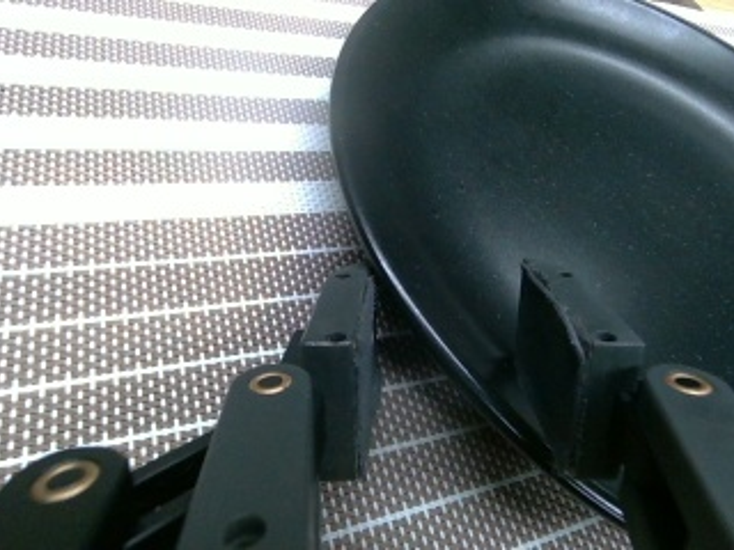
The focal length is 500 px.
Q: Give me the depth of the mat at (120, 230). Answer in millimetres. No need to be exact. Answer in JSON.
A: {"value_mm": 115}
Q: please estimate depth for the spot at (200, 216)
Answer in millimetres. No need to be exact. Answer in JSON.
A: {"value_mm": 123}
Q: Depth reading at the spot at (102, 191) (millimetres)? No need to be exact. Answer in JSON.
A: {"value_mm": 120}
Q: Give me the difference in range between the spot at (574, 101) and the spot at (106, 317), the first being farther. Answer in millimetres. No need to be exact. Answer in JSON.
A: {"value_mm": 74}
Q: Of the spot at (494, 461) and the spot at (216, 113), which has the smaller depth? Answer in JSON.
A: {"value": "spot at (494, 461)"}
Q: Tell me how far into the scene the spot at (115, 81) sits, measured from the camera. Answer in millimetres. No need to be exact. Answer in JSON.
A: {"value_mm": 139}
